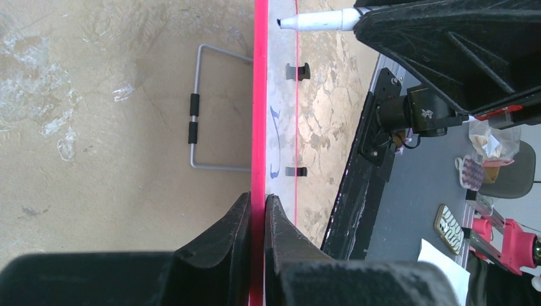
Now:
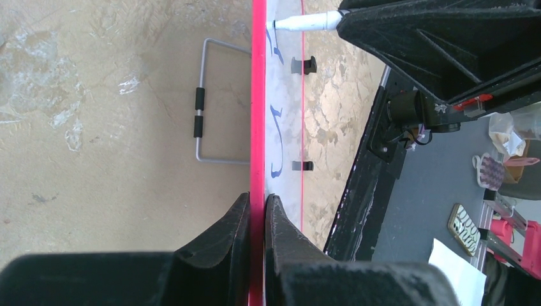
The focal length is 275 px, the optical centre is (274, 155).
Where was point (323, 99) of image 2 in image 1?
[315, 104]
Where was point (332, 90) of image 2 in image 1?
[324, 96]
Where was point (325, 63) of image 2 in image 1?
[317, 69]
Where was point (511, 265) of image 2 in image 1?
[492, 262]
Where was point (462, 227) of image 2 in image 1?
[447, 227]
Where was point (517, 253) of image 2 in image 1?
[497, 250]
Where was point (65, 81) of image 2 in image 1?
[57, 88]
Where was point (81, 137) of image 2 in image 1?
[74, 146]
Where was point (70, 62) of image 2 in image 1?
[62, 68]
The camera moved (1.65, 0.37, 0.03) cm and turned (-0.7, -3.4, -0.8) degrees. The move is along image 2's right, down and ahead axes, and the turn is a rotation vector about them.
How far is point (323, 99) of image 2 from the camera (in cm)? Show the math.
Same point in image 1: (315, 104)
Lens distortion: small
Corrected for the turn = (315, 104) rotated by (0.7, 3.4, 0.8) degrees = (333, 101)
Shift in x = 333 - 323 = 10 px
Pixels from centre = 333 - 274 = 59 px
Depth = (focal length × move right - pixels from centre × move ahead) / shift = (275 × 1.65 - 59 × 0.03) / 10 = (453.75 - 1.77) / 10 = 451.98 / 10 = 45.2 cm
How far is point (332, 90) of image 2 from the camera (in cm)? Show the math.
Same point in image 1: (324, 96)
Lens distortion: small
Corrected for the turn = (324, 96) rotated by (0.7, 3.4, 0.8) degrees = (342, 93)
Shift in x = 342 - 332 = 10 px
Pixels from centre = 342 - 274 = 68 px
Depth = (focal length × move right - pixels from centre × move ahead) / shift = (275 × 1.65 - 68 × 0.03) / 10 = (453.75 - 2.04) / 10 = 451.71 / 10 = 45.2 cm
